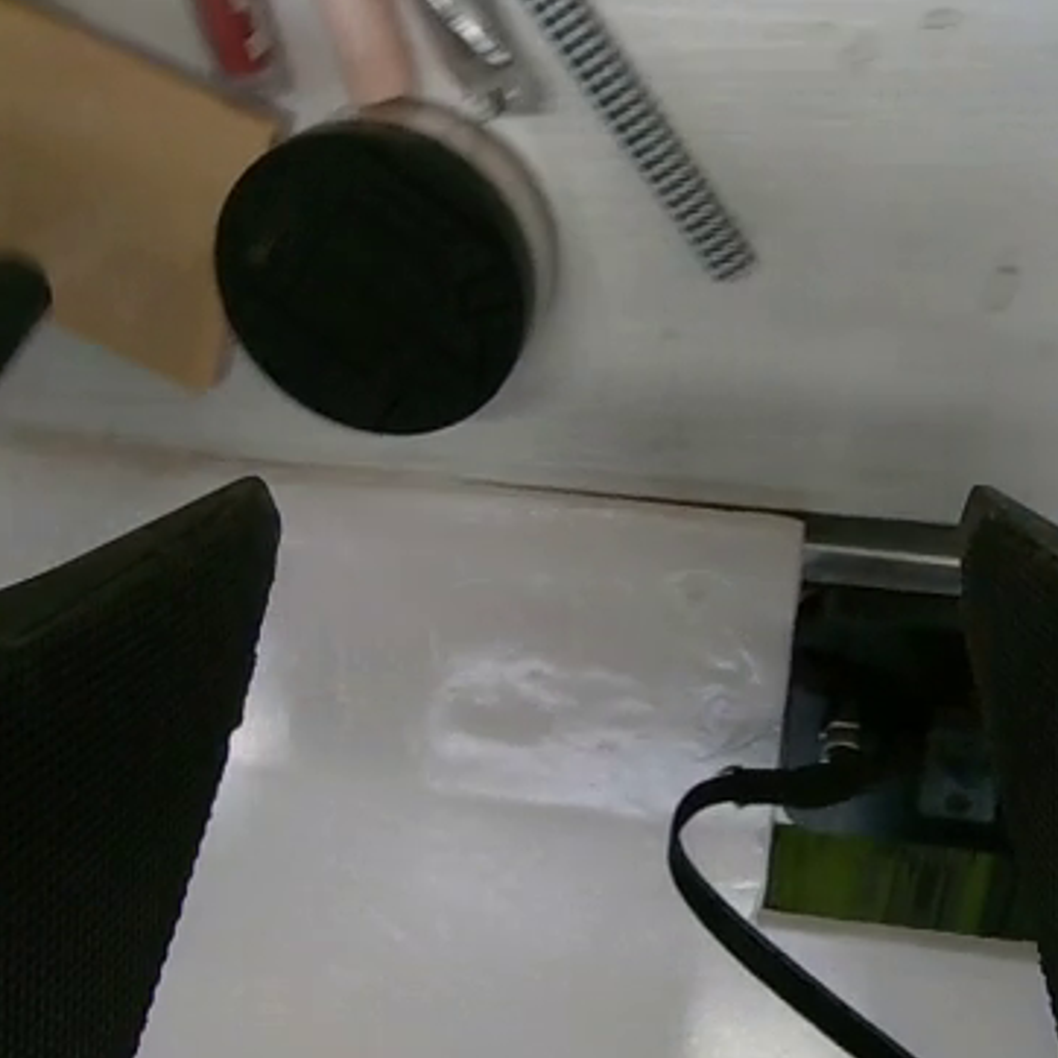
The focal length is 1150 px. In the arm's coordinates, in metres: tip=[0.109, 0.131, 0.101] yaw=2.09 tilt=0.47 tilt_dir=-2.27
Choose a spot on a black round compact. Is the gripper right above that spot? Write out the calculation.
Black round compact: at (387, 249)
Spot straight below the gripper: (710, 278)
Offset right in the picture ~ -0.056 m
Offset up in the picture ~ 0.010 m
Picture right, in the arm's axes = (cos(yaw), sin(yaw)) = (cos(2.09), sin(2.09)) = (-0.496, 0.868)
Picture up, in the arm's axes = (-sin(yaw), cos(yaw)) = (-0.868, -0.496)
Move = offset right * picture right + offset up * picture up = -0.056 * (-0.496, 0.868) + 0.010 * (-0.868, -0.496) = (0.019, -0.054) m
Goal = tip + move = (0.109, 0.131) + (0.019, -0.054) = (0.128, 0.077) m
Distance to move = sqrt(0.019**2 + (-0.054)**2) = 0.057 m
Lined up (within 0.02 m)? 0.057 >= 0.02, so no
